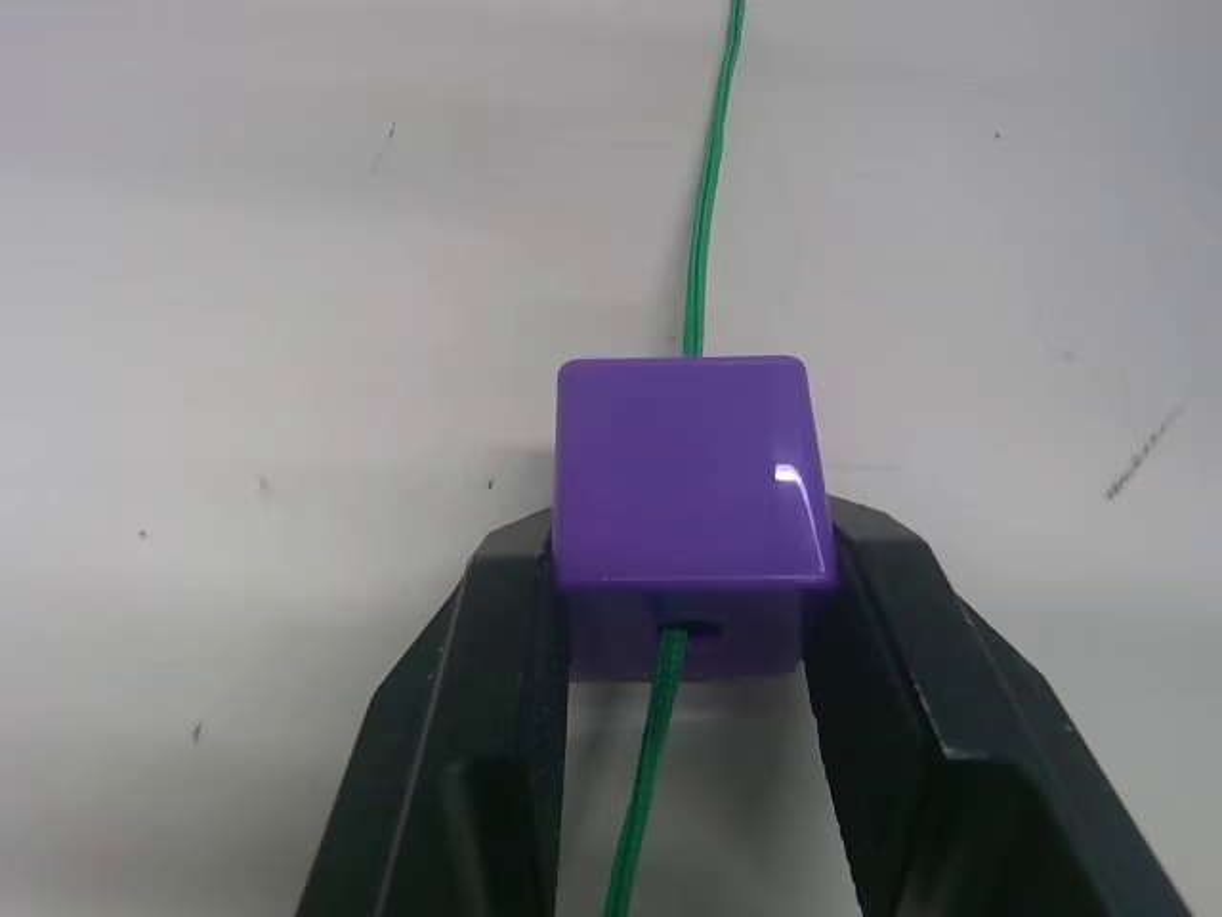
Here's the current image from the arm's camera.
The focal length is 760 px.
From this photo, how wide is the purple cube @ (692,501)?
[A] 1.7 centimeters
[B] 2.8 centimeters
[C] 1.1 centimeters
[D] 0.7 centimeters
[B]
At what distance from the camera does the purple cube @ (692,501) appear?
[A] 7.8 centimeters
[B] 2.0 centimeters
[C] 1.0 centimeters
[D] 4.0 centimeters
[A]
